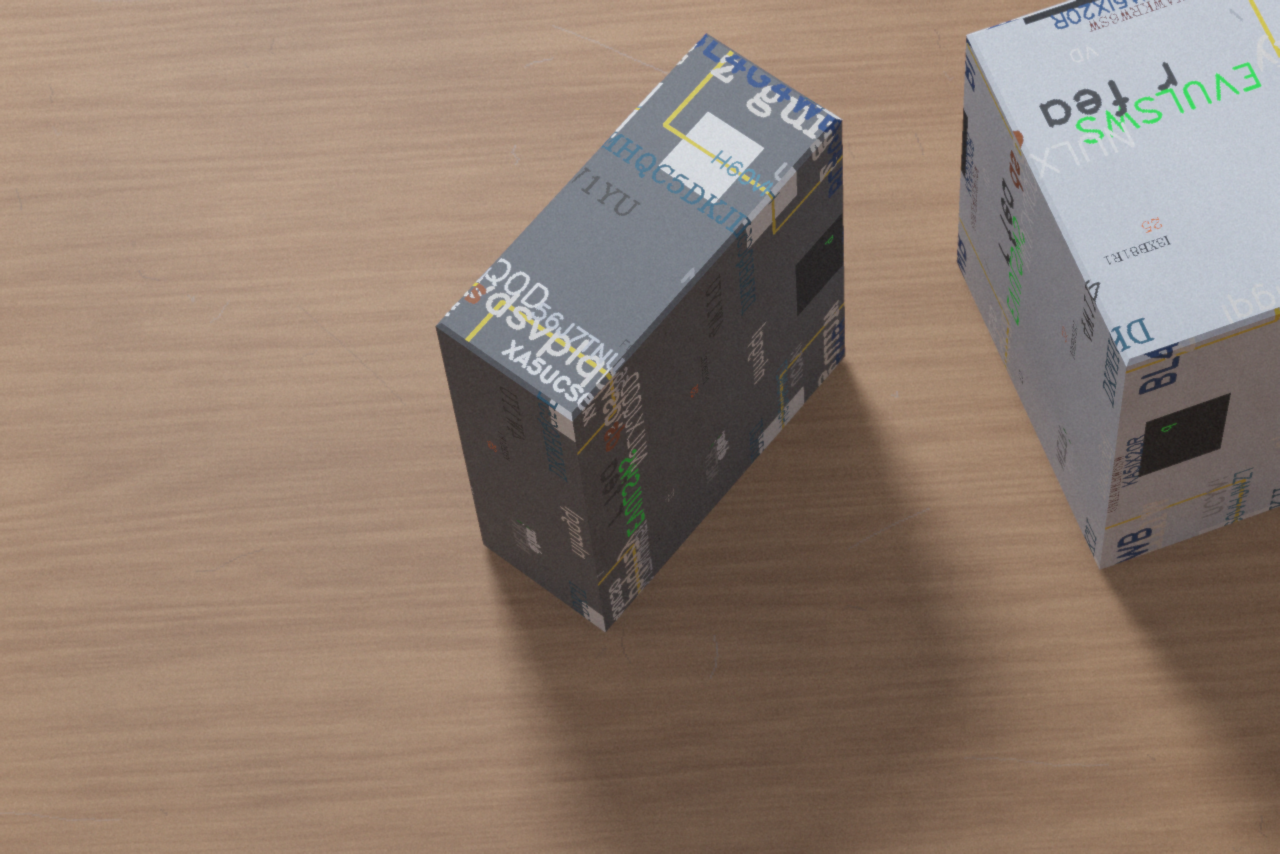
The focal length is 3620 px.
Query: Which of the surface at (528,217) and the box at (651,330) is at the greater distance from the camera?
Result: the surface at (528,217)
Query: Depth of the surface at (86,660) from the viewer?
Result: about 650 mm
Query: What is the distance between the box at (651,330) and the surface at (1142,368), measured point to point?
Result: about 79 mm
